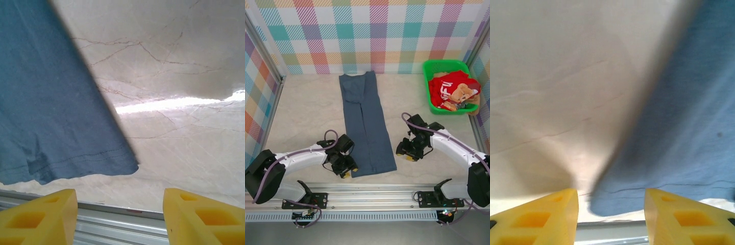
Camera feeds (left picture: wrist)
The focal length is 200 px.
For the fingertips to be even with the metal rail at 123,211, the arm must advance 3.9 inches.
